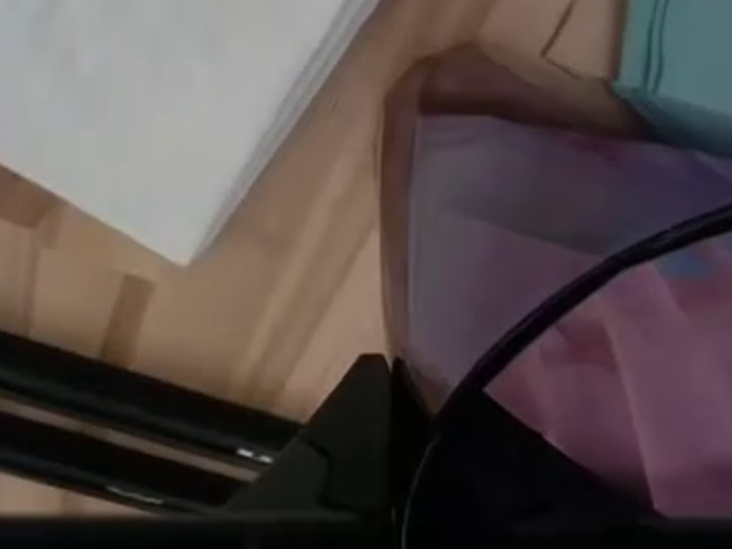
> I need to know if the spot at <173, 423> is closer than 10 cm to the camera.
no
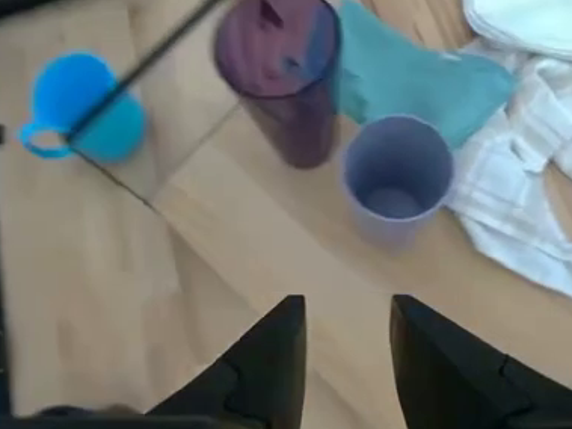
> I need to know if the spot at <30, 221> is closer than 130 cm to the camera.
yes
